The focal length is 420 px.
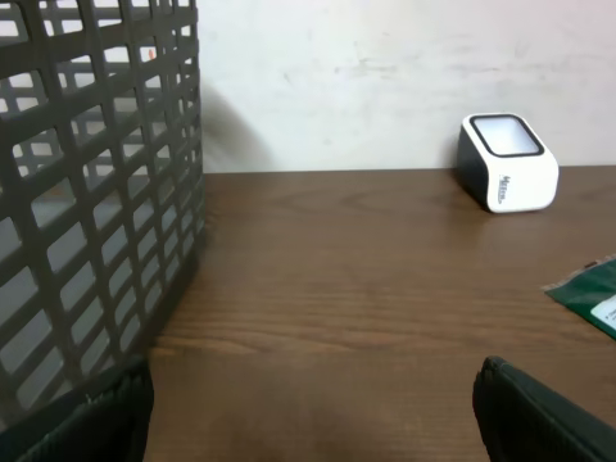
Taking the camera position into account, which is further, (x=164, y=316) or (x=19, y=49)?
(x=164, y=316)

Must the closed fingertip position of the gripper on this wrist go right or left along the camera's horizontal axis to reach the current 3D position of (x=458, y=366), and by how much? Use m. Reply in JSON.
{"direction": "right", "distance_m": 0.110}

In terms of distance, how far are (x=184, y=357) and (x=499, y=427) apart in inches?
10.71

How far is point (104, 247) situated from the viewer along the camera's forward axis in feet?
0.783

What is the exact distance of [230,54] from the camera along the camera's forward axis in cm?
54.5

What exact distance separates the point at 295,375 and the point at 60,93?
225mm

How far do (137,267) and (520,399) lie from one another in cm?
24.3

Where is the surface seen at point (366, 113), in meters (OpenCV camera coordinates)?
(0.082, -0.164, 0.582)

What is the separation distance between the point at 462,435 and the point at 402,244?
0.715 ft

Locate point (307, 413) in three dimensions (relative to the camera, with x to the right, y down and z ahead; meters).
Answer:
(0.000, 0.120, 0.272)

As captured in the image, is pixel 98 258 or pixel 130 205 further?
pixel 130 205

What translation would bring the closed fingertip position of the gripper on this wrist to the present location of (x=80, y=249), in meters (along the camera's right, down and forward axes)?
(-0.110, -0.025, 0.107)

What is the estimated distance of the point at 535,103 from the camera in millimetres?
573

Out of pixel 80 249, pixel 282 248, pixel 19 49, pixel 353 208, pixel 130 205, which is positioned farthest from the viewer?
pixel 353 208

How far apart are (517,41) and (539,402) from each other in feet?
1.922

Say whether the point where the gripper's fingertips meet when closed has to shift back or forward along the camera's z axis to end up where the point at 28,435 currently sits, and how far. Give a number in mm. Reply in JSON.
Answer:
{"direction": "back", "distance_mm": 35}

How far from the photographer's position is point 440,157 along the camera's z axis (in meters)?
0.612

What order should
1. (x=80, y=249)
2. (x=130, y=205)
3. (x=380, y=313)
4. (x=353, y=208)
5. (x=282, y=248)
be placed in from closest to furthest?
(x=80, y=249)
(x=130, y=205)
(x=380, y=313)
(x=282, y=248)
(x=353, y=208)

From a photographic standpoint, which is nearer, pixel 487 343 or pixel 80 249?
pixel 80 249

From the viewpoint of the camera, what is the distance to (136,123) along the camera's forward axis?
247 mm

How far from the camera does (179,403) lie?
11.05 inches

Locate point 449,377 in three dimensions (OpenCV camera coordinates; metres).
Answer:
(0.101, 0.104, 0.293)

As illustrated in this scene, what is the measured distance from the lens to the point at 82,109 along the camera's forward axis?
0.635 feet

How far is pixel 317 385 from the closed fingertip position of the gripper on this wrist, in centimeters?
20.9

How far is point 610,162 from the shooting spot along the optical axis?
2.021 ft

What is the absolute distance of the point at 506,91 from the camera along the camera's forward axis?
22.24 inches

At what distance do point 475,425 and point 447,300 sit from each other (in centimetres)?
12.0
